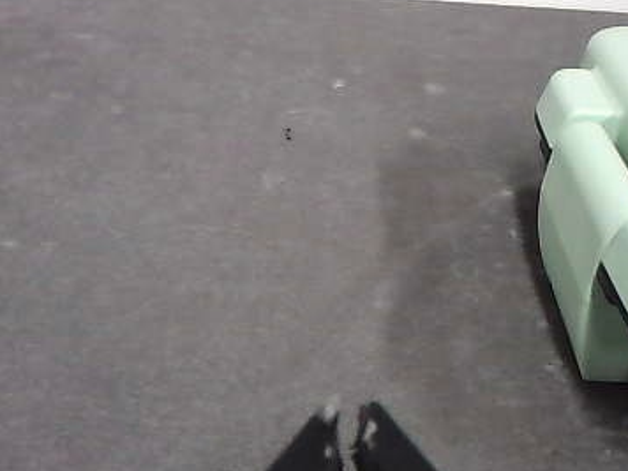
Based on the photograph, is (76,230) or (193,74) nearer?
(76,230)

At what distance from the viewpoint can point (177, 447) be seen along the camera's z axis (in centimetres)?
26.9

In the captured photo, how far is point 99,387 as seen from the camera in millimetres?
291

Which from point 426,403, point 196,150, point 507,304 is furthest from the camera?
point 196,150

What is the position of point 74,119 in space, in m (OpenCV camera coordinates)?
(-0.137, -0.067, 0.470)

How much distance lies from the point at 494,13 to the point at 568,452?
19.05 inches

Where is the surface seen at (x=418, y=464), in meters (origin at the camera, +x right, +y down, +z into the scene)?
(0.013, 0.028, 0.099)

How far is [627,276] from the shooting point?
0.244m

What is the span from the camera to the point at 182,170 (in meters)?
0.425

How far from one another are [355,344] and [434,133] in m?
0.199

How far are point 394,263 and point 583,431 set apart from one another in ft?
0.377

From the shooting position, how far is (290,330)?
0.321 metres

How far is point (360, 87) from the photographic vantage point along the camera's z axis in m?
0.528

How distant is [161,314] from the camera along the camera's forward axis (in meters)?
0.325

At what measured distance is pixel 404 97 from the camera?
0.517m

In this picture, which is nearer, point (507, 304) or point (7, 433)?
point (7, 433)

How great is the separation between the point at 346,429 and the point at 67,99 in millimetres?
304

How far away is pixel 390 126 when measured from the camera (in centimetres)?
48.0

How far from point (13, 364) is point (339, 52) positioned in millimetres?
360

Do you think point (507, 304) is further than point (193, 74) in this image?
No

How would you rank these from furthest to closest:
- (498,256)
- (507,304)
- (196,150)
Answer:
(196,150) > (498,256) > (507,304)

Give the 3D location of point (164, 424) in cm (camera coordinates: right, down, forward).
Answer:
(-5.1, 6.5, 27.7)

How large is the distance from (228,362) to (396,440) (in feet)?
0.670
